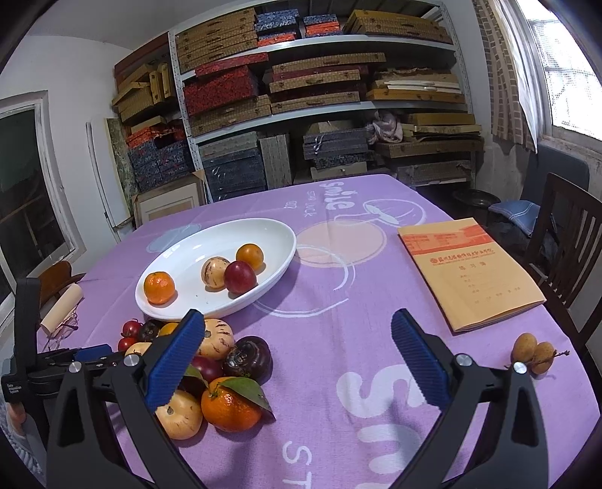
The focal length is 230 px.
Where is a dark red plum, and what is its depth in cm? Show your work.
Position in the image: (241, 277)
Edges: (225, 287), (252, 268)
Apparent size = sqrt((252 - 225)^2 + (287 - 268)^2) = 33 px
Real size: about 4.0 cm
Depth = focal length * real size / apparent size = 230 * 4.0 / 33 = 27.9 cm
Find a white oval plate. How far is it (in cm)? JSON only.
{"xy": [271, 241], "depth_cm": 37.4}
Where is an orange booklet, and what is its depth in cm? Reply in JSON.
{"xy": [470, 271], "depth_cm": 22.7}
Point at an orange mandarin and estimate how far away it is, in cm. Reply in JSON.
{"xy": [159, 288], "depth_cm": 26.7}
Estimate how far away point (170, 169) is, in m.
1.420
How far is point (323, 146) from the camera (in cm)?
129.3
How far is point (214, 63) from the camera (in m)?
0.920
